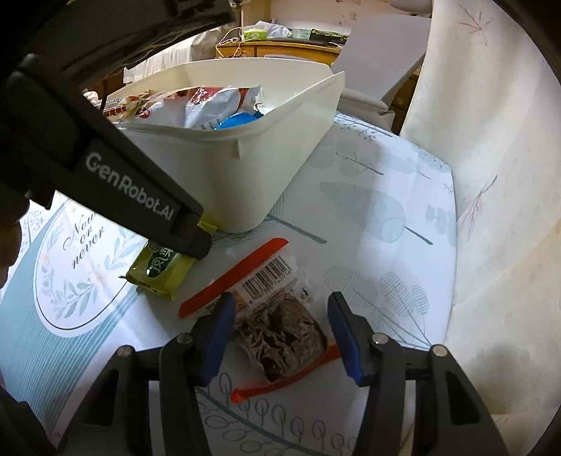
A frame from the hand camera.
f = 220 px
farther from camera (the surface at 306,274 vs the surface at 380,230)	surface at 380,230
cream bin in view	Yes
